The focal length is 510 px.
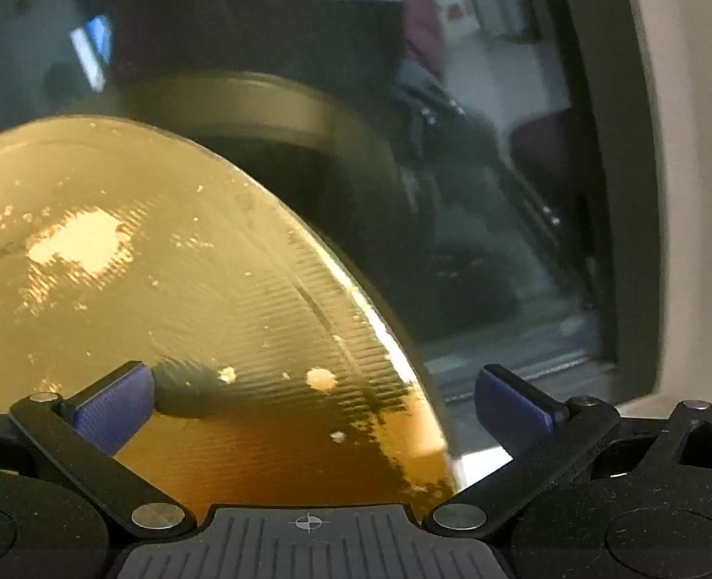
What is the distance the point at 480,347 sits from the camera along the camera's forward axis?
10.58 inches

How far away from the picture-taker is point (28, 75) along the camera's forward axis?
0.198 meters

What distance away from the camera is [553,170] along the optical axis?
215 mm

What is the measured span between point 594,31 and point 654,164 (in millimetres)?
63

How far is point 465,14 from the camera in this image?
183 mm

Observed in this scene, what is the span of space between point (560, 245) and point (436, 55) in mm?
108

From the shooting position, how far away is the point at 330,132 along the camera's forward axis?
21.5 cm

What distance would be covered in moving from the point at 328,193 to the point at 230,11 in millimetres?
93

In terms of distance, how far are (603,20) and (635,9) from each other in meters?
0.015

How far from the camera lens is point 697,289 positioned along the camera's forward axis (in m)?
0.199

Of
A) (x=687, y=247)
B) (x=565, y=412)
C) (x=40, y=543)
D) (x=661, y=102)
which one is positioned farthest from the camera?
(x=687, y=247)

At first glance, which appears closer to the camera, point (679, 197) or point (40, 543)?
point (40, 543)

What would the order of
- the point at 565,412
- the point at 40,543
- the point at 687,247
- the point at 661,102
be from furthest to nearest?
the point at 687,247, the point at 661,102, the point at 565,412, the point at 40,543

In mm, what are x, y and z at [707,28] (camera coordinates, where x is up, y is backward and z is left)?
(86, -129, -124)

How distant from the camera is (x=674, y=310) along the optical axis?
0.728 feet

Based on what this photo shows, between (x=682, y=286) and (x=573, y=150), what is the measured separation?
8.5 centimetres

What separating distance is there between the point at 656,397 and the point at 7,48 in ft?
1.309

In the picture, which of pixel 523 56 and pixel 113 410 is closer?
pixel 113 410

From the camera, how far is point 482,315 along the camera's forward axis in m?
0.259

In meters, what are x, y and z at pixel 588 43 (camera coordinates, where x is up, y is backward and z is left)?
(0.095, -0.172, -0.094)

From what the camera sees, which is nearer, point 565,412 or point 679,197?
point 565,412

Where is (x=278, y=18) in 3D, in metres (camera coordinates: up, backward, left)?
(0.110, -0.188, 0.030)

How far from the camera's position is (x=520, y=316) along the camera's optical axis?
258 mm
